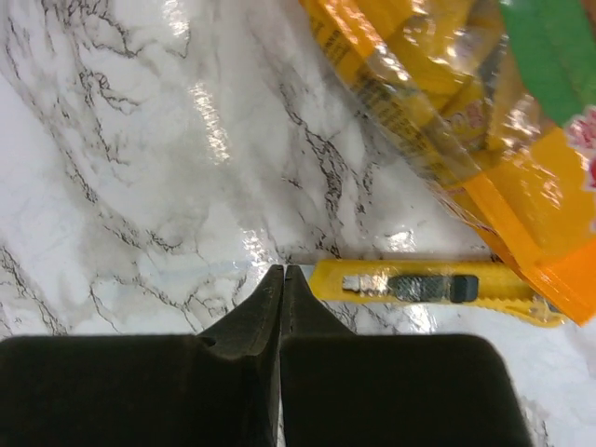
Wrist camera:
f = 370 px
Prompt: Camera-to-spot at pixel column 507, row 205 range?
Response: It's about 11.3 centimeters away.

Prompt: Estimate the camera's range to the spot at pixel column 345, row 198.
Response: That's 18.7 centimeters.

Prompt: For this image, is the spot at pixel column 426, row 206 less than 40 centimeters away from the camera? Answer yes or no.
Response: yes

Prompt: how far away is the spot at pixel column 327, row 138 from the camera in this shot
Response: Depth: 18.1 centimeters.

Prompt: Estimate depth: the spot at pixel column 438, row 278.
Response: 17.8 centimeters.

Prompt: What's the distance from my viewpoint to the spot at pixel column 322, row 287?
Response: Estimated at 18.9 centimeters.

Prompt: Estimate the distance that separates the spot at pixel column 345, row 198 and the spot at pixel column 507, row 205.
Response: Looks like 8.5 centimeters.

